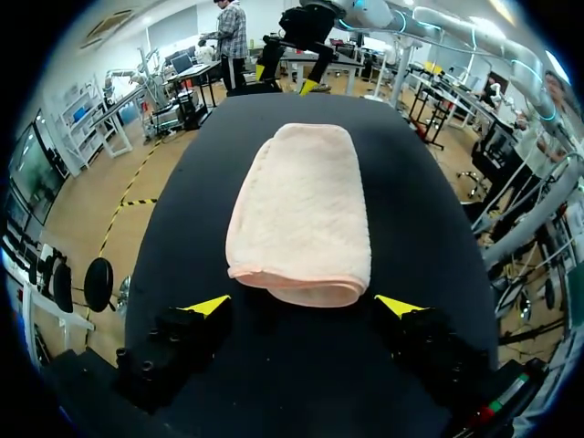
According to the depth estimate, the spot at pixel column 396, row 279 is 25.0 centimetres from the camera.
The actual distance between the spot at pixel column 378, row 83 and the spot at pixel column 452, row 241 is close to 305.6 centimetres.
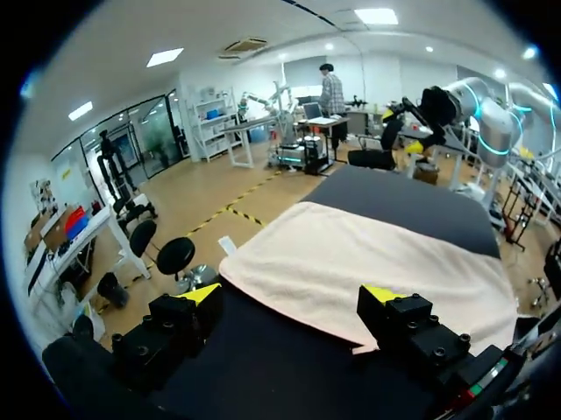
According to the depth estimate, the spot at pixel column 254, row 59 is 299.5 centimetres from the camera.
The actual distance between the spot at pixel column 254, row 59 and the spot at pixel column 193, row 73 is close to 140.7 centimetres.
